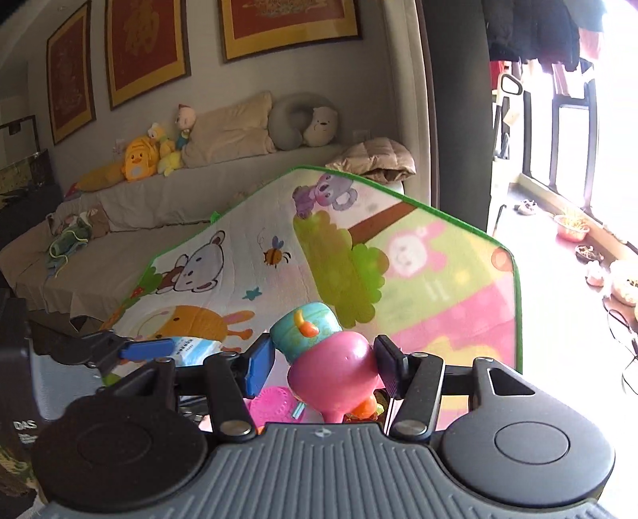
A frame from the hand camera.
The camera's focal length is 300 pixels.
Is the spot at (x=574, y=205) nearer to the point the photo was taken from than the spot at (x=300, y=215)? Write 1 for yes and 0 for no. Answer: 0
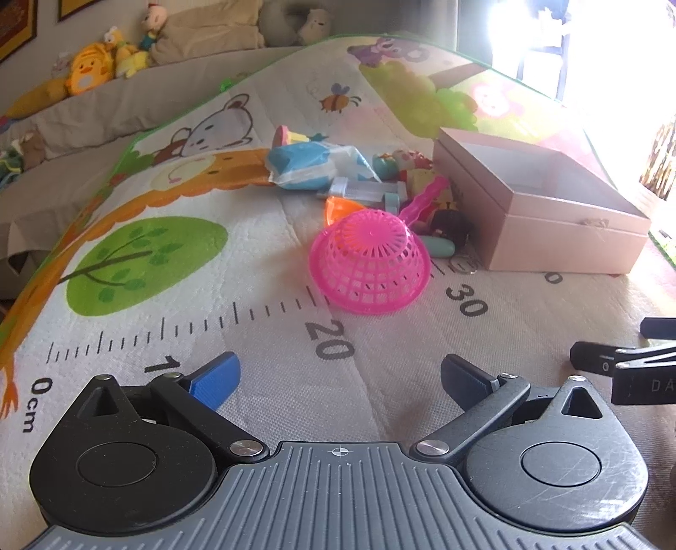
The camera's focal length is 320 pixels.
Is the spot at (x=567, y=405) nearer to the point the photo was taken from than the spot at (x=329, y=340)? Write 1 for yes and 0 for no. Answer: 1
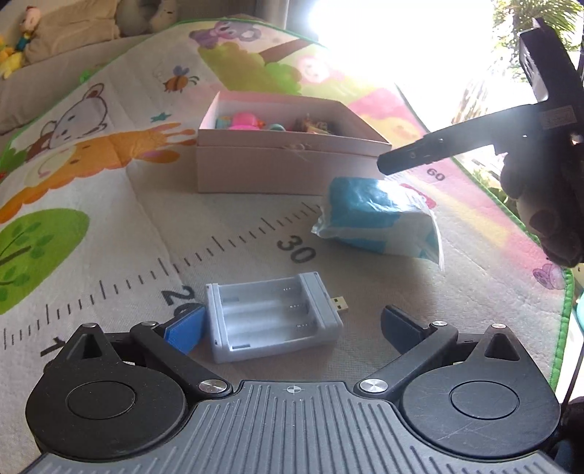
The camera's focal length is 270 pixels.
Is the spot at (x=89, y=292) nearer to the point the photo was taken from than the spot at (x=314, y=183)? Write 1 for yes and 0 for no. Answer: 1
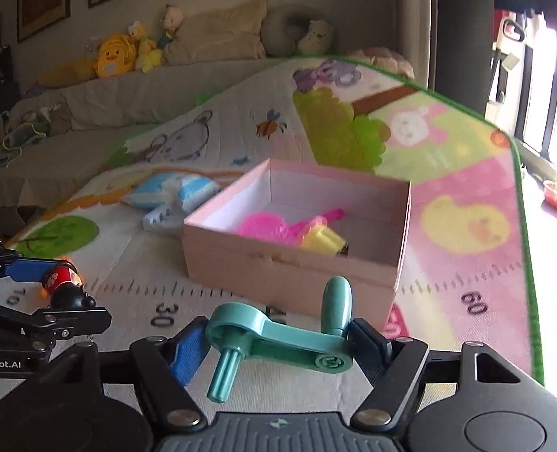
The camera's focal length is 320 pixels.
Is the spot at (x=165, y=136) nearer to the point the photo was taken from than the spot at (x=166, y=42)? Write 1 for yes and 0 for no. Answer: 1
